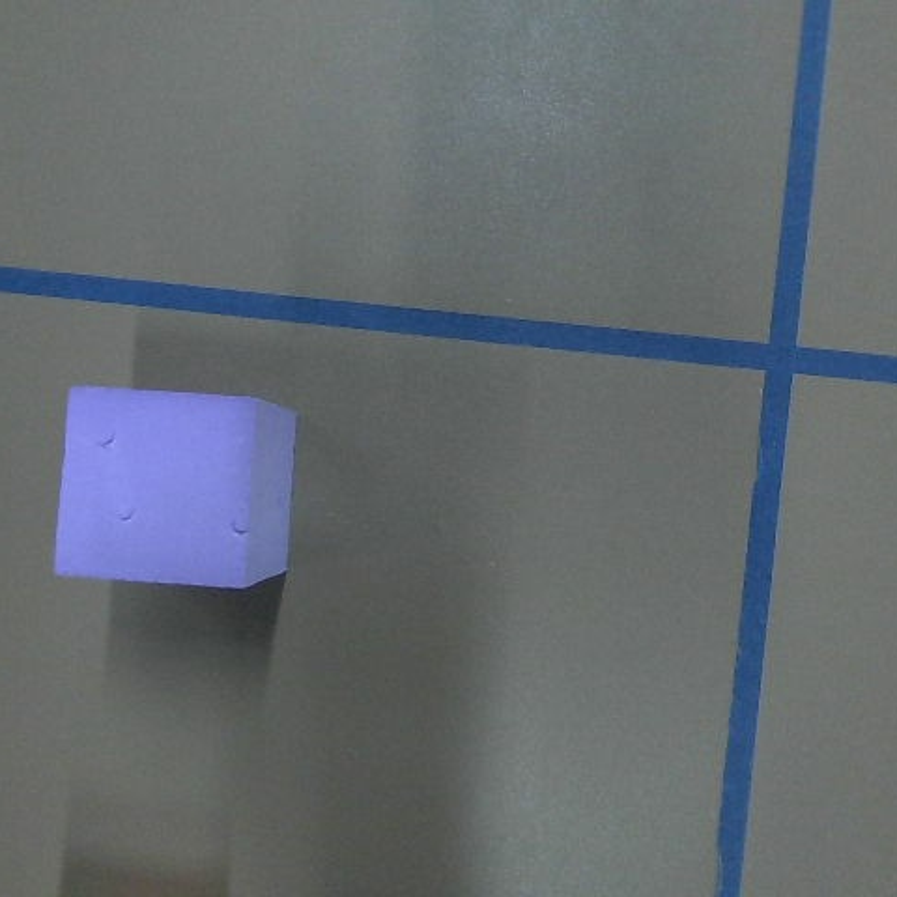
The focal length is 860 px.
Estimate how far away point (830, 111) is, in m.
0.326
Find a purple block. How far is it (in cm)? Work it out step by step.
Location: (174, 484)
Edge pixels: (169, 584), (182, 392)
Span in pixels = √((182 − 169)² + (584 − 392)²) = 192 px
Physical span ≈ 6.1 cm
Distance from the camera = focal length × physical span ÷ span in pixels = 860 × 6.1 ÷ 192 = 27.3 cm
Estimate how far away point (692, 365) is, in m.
0.325
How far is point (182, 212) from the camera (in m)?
0.338
